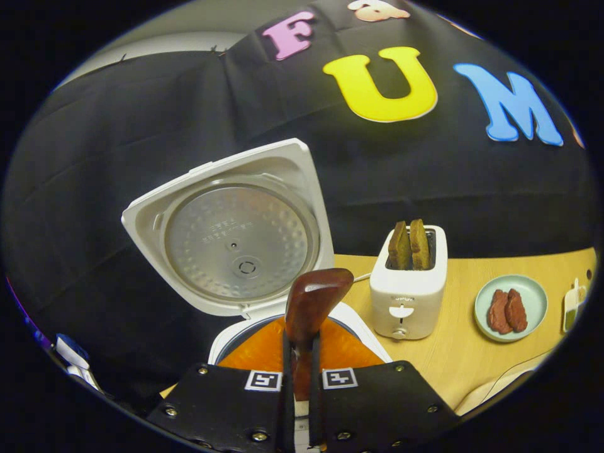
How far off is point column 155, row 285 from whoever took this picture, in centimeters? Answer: 71.4 centimeters
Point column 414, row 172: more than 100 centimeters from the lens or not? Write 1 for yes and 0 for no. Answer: 0
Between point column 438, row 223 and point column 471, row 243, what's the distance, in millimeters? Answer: 138 millimeters
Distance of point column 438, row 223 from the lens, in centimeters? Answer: 51.2 centimeters
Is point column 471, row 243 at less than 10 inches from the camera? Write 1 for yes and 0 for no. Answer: 0
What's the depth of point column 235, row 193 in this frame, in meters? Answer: 0.192 meters
